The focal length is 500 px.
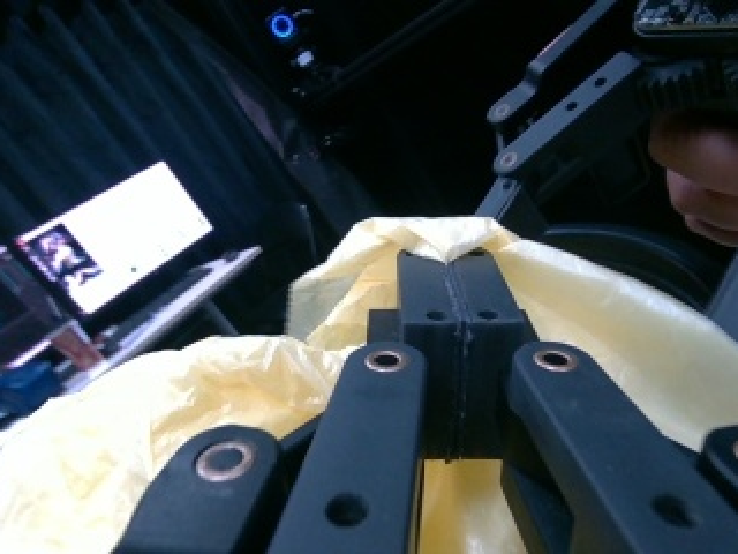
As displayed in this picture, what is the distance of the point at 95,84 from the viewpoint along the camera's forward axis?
2.195 m

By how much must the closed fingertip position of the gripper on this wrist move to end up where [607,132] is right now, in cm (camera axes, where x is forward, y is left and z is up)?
(3.5, -5.6, 5.1)

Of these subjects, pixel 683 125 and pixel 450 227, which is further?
pixel 683 125

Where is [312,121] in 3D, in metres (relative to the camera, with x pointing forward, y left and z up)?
(1.505, 0.166, 0.464)

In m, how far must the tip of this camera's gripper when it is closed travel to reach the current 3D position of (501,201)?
0.053

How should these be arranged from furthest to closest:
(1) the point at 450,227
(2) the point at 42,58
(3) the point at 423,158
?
1. (2) the point at 42,58
2. (3) the point at 423,158
3. (1) the point at 450,227

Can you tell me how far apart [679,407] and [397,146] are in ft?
4.590

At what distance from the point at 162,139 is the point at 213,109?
0.323m

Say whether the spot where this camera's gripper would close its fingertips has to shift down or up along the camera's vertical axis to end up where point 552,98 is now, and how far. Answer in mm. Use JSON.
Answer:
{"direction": "up", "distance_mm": 65}

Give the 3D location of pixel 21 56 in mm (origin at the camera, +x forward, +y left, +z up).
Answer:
(2050, 1364, 868)

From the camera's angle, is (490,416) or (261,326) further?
(261,326)

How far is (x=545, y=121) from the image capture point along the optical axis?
14.8 cm

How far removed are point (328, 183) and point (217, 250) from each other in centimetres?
96.0

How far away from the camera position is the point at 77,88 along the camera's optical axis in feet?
7.036

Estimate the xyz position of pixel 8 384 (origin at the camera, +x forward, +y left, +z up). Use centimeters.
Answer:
(143.7, 99.3, -29.6)

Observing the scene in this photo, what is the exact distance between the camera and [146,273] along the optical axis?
2001 mm

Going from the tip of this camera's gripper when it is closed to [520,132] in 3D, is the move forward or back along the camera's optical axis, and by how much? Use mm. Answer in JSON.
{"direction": "forward", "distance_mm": 45}

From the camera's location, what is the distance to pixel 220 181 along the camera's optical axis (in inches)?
96.65

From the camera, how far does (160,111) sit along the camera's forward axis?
2.347 meters

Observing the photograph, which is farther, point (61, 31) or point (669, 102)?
point (61, 31)

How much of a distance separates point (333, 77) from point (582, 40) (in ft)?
4.402

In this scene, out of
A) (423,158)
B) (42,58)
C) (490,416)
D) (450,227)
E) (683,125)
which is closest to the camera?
(490,416)

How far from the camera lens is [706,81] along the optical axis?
0.428 feet

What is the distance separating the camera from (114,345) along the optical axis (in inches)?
65.99

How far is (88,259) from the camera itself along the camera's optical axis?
6.187ft

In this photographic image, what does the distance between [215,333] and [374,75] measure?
4.547 ft

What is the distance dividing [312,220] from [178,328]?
2.361ft
